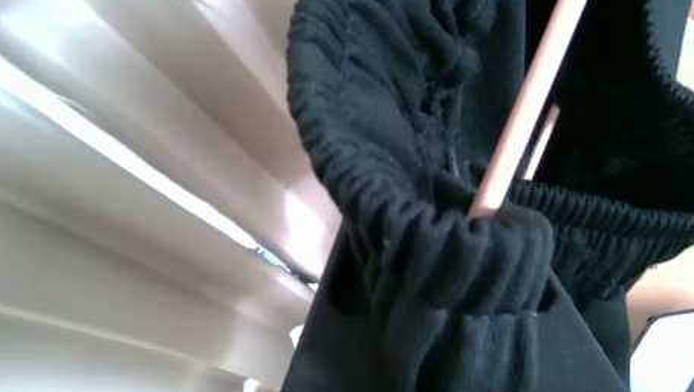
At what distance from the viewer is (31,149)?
0.615m

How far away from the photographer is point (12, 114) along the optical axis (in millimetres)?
580

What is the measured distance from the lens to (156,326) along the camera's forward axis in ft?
2.963

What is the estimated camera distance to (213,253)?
935mm

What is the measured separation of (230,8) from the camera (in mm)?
695

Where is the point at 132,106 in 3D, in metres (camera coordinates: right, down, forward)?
(-0.283, -0.119, 0.682)

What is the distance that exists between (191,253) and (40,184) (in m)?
0.292

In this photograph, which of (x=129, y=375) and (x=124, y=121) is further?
(x=129, y=375)

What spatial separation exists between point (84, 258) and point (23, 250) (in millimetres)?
92

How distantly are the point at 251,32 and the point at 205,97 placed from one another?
0.120m

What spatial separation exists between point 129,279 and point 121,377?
0.216 metres

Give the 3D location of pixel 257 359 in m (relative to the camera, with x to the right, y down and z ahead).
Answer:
(-0.217, 0.399, 1.255)

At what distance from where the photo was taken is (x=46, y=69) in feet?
1.899

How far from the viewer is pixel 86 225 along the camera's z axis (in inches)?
28.10

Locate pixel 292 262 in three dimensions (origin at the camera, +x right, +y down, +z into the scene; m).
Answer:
(-0.121, 0.150, 1.154)

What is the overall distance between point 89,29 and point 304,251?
0.680 meters

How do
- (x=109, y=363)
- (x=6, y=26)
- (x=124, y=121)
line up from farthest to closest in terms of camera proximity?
(x=109, y=363) > (x=124, y=121) > (x=6, y=26)

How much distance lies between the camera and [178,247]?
85.8 centimetres

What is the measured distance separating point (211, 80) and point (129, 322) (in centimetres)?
41.7

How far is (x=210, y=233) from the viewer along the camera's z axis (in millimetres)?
896

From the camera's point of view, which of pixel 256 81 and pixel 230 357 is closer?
pixel 256 81

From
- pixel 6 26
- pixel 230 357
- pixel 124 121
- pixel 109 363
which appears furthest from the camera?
pixel 230 357
